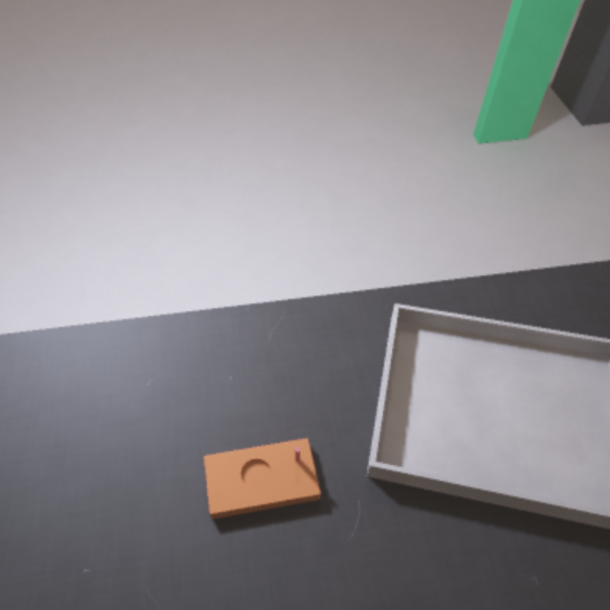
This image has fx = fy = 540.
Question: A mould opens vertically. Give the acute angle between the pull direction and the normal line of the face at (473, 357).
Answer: 0°

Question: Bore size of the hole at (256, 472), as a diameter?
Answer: 0.024 m

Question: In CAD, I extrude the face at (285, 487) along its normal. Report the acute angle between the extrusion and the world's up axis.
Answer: 0°

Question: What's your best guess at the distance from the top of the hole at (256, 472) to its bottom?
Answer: 0.004 m

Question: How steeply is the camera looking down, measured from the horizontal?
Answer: 50°

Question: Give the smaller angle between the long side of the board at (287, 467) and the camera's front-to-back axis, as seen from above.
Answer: 77°

